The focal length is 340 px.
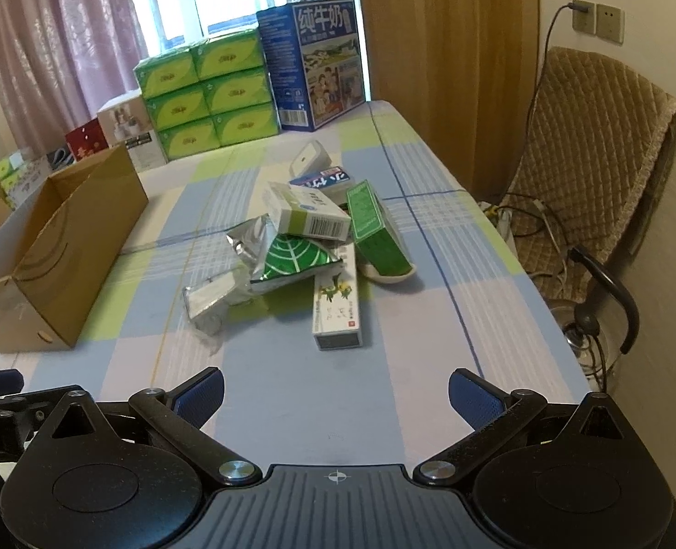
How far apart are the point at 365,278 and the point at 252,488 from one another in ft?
1.003

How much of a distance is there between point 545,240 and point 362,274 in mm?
689

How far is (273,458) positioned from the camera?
0.227 m

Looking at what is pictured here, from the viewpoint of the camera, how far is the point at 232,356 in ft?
0.989

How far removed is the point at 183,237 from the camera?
45.9 centimetres

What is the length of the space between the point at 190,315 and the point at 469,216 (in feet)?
1.126

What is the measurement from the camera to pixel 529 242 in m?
0.827

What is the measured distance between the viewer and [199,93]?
1.918ft

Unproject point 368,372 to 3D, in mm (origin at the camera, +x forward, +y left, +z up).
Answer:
(274, -25, -80)

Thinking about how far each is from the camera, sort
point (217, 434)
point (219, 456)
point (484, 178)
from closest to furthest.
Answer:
1. point (219, 456)
2. point (217, 434)
3. point (484, 178)

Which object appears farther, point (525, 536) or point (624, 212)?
point (624, 212)

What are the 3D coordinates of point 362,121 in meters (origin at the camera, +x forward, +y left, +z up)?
(0.679, -0.052, 0.326)

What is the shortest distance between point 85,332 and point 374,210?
380mm

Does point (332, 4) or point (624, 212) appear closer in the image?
point (624, 212)

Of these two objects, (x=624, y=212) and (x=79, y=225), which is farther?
(x=624, y=212)

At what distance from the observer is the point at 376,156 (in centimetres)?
55.1

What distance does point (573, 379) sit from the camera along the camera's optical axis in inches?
9.08

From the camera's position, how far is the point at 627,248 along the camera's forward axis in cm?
54.9

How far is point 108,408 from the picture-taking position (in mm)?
72

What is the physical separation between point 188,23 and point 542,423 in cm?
194.7

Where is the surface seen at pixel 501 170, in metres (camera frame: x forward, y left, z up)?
(0.958, -0.515, 0.331)

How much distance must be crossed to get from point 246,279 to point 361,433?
176mm

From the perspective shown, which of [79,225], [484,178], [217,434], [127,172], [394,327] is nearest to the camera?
[217,434]
